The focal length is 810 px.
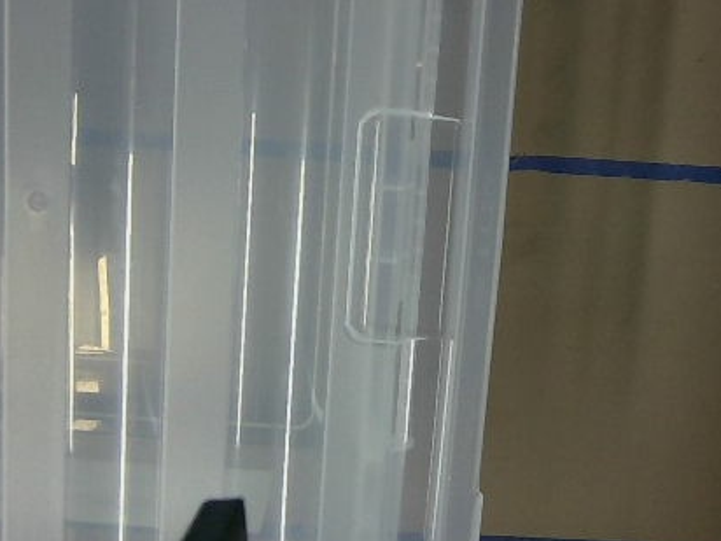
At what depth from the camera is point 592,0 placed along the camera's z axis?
0.45 meters

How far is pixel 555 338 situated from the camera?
1.608 feet

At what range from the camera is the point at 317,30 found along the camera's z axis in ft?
1.39

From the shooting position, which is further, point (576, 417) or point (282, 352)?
point (576, 417)

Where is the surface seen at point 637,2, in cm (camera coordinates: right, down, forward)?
(15.8, -15.3, 44.7)

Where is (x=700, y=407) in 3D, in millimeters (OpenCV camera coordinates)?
(210, 85, 494)

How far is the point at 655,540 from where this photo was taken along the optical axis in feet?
1.69

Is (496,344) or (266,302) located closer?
(266,302)

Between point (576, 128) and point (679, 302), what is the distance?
4.86 inches

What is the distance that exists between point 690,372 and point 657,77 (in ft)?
0.59

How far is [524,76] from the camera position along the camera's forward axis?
45.9cm

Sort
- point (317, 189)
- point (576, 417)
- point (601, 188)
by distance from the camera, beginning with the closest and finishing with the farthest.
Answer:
point (317, 189) < point (601, 188) < point (576, 417)

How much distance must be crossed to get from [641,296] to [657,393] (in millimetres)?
62

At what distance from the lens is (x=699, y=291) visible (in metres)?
0.48

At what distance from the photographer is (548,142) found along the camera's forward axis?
466 mm

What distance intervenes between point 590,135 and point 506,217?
0.07m

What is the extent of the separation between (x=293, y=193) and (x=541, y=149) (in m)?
0.15

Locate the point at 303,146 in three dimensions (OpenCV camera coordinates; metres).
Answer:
(-0.030, -0.066, 0.434)

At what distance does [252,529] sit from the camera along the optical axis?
1.546ft

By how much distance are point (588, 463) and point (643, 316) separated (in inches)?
3.89

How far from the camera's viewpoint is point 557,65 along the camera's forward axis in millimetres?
457

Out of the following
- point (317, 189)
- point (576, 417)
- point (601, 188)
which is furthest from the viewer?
point (576, 417)

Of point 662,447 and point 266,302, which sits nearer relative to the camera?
point 266,302
